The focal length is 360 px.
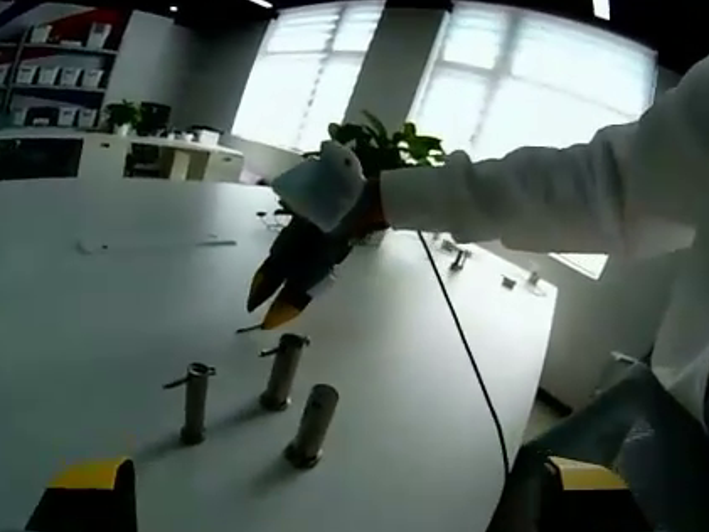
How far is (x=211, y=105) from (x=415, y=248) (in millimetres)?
4436

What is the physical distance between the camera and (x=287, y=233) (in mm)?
381

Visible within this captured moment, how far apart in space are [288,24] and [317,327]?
4.441m

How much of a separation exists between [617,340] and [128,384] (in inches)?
99.95

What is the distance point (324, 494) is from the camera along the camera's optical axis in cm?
21.0

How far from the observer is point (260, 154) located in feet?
12.562

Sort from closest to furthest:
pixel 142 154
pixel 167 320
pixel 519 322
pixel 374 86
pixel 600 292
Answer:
1. pixel 167 320
2. pixel 519 322
3. pixel 600 292
4. pixel 374 86
5. pixel 142 154

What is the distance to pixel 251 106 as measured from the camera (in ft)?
12.880

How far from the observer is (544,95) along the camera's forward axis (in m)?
2.114

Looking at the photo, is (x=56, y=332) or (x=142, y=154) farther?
(x=142, y=154)

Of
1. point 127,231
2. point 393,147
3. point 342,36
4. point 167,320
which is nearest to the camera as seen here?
point 167,320

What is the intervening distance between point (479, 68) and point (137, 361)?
2935 millimetres

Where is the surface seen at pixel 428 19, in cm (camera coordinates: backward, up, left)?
(-251.9, 216.9, -67.2)

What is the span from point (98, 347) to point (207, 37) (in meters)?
6.013

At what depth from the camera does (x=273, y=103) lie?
3721 mm

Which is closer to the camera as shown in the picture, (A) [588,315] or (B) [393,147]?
(B) [393,147]

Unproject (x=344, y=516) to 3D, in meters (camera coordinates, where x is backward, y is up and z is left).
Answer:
(-0.196, -0.166, 0.004)

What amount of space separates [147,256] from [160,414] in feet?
1.057

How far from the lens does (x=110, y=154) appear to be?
7.424ft

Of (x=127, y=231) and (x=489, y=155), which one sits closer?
(x=127, y=231)

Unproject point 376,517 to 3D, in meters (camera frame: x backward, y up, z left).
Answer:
(-0.202, -0.172, -0.018)

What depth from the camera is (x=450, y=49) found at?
2494mm

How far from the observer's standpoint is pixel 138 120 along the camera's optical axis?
105.73 inches
